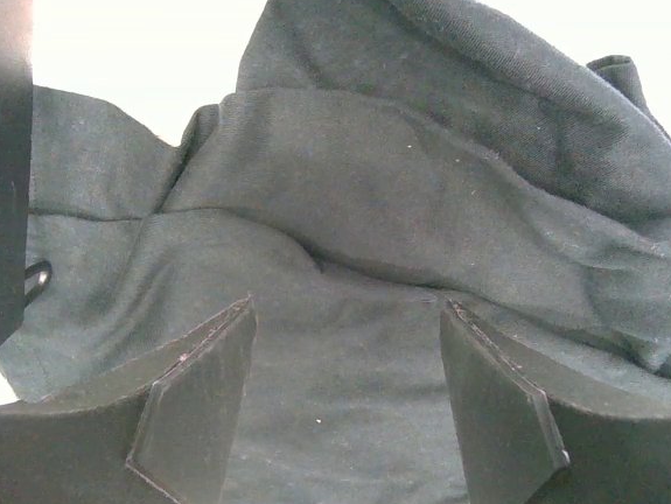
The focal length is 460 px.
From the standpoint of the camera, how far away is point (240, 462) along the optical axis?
241 mm

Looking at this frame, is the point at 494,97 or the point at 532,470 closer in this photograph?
the point at 532,470

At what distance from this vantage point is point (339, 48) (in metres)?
0.156

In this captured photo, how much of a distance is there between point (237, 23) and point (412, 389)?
168mm

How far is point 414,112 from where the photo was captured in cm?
15.2

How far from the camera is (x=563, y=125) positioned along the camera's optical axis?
0.467 feet

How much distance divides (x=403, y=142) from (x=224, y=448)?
0.371 feet

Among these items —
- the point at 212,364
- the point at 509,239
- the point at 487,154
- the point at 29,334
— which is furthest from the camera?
the point at 29,334

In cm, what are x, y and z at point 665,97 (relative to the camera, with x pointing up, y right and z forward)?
(5.6, 12.0, 16.0)

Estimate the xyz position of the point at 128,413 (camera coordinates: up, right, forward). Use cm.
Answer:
(-2.3, -3.0, 6.7)

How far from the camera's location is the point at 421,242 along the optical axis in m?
0.182

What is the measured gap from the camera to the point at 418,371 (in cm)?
20.8

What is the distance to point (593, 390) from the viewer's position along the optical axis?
0.252 ft

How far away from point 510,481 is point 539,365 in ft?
0.074

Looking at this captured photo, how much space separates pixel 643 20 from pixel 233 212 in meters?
0.159

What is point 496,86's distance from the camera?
14.9cm

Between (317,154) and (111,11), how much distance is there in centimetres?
8.6

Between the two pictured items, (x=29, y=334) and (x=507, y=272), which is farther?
(x=29, y=334)

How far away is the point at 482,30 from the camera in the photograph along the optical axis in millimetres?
121

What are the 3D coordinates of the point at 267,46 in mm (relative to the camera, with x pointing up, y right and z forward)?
(70, -23, 156)

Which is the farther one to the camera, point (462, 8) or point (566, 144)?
point (566, 144)

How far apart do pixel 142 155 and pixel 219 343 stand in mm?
98

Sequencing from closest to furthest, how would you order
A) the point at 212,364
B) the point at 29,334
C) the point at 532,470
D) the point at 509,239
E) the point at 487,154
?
the point at 532,470 < the point at 212,364 < the point at 487,154 < the point at 509,239 < the point at 29,334
